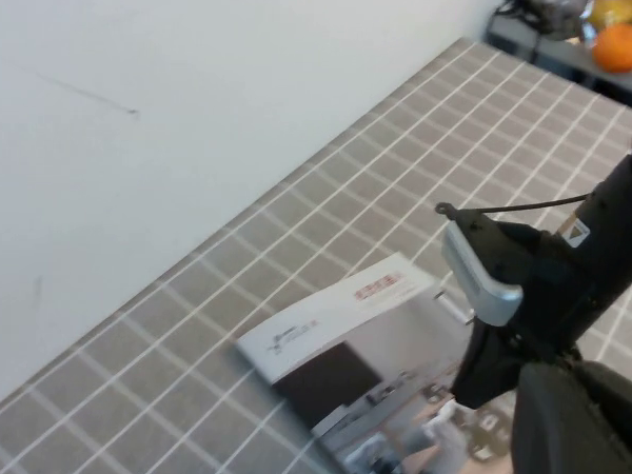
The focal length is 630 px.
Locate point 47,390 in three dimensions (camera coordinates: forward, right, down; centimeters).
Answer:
(53.0, -22.2, 12.8)

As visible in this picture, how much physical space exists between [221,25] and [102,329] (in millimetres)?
285

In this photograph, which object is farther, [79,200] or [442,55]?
[442,55]

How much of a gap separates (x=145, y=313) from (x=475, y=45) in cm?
68.6

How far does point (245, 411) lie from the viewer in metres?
0.53

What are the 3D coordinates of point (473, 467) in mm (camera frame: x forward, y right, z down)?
(508, 127, 185)

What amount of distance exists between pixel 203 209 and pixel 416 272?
0.748 feet

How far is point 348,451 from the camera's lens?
50.6 centimetres

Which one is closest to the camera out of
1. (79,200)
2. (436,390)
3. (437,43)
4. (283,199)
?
(79,200)

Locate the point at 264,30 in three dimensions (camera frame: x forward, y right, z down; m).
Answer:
(0.548, -0.044, -0.178)

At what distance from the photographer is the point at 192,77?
19.61 inches

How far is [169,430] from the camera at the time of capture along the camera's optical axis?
1.695 feet

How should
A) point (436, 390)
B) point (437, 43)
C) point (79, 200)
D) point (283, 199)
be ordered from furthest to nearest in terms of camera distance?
point (437, 43)
point (283, 199)
point (436, 390)
point (79, 200)

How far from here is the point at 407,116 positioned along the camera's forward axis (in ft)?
2.79

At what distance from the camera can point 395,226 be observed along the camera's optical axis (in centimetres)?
70.3

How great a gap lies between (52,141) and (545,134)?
65.6cm

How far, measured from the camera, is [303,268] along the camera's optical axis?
25.50 inches

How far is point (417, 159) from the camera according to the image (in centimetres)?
78.9

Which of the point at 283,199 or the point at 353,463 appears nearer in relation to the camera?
the point at 353,463

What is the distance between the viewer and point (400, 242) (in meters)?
0.69

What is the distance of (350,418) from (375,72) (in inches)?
17.92

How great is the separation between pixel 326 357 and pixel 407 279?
0.14m

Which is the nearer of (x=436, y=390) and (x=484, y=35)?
(x=436, y=390)
